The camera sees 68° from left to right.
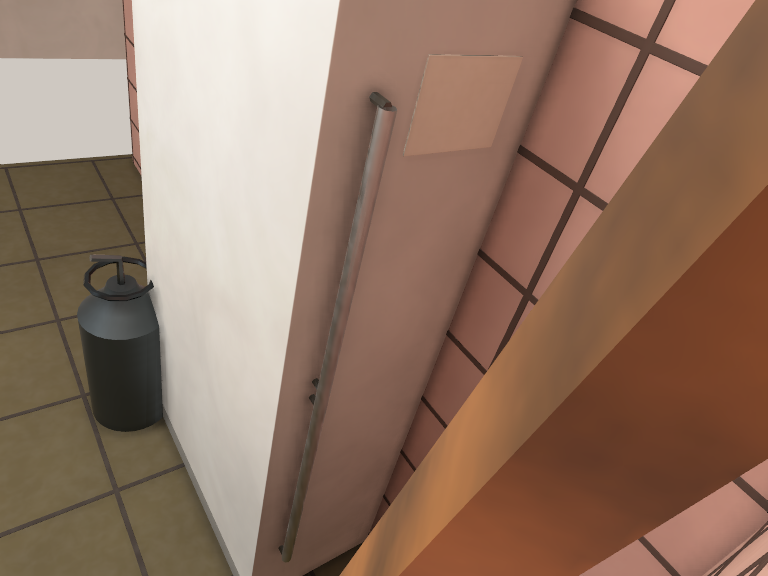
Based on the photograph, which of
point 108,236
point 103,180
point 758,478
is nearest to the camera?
point 758,478

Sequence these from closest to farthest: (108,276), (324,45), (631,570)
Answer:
(324,45) → (631,570) → (108,276)

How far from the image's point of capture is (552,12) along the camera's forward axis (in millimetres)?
887

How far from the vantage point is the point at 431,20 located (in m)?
0.77

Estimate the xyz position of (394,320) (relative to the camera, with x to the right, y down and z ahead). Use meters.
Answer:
(0.022, 0.068, 1.186)

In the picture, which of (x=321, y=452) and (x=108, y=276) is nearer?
(x=321, y=452)

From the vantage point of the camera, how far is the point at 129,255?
9.352ft

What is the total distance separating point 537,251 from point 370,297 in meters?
0.33

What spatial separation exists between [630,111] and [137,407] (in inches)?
72.91

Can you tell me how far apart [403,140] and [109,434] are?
5.750ft

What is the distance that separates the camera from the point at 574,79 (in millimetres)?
934

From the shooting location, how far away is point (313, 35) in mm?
738

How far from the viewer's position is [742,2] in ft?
2.36

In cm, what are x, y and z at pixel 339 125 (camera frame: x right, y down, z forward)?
(-6.2, -22.8, 79.1)

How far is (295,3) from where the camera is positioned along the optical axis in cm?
75.7

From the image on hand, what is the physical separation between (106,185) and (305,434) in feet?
8.63

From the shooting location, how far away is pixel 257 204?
3.293ft

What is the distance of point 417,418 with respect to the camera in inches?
60.43

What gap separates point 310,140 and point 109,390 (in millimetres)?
1527

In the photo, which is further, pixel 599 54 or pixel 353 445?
pixel 353 445

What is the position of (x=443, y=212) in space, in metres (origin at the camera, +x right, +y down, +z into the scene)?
(0.111, -0.140, 1.049)

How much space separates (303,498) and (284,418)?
0.959ft

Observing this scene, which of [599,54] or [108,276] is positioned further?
[108,276]
